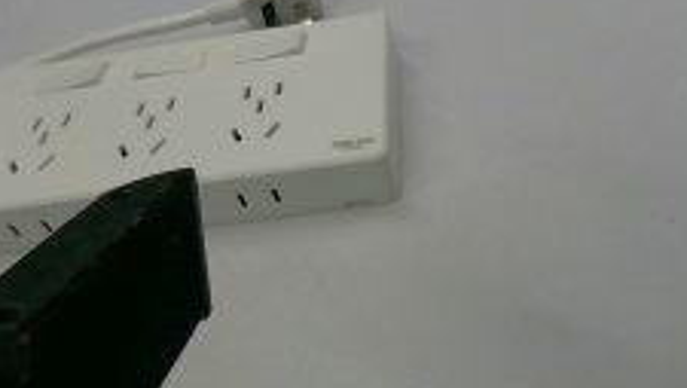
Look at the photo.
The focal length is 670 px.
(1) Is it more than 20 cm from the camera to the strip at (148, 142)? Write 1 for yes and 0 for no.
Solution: 1
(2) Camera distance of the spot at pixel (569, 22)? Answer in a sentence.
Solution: In camera coordinates, the spot at pixel (569, 22) has a depth of 28.3 cm.
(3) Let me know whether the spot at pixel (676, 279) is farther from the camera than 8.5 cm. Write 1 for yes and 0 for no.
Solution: 1
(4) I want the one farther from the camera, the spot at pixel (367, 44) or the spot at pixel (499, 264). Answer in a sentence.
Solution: Given the spot at pixel (367, 44) and the spot at pixel (499, 264), the farther one from the lens is the spot at pixel (367, 44).
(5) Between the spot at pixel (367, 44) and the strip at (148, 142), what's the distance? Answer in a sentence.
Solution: The distance separating the spot at pixel (367, 44) and the strip at (148, 142) is roughly 9.1 cm.
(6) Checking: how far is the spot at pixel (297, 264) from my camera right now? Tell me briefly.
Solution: The spot at pixel (297, 264) sits 23.6 cm from the camera.
